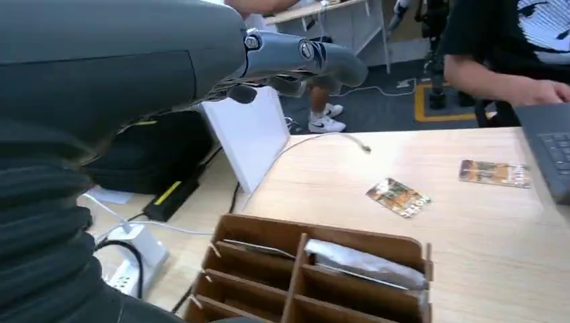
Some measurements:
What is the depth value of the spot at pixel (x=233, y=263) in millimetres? 286
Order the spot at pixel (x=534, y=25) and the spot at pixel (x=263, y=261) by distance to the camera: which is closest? spot at pixel (x=263, y=261)
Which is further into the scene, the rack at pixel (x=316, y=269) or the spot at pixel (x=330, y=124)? spot at pixel (x=330, y=124)
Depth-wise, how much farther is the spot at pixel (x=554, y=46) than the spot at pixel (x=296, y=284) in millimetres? 334
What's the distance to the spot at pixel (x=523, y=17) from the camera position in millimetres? 573
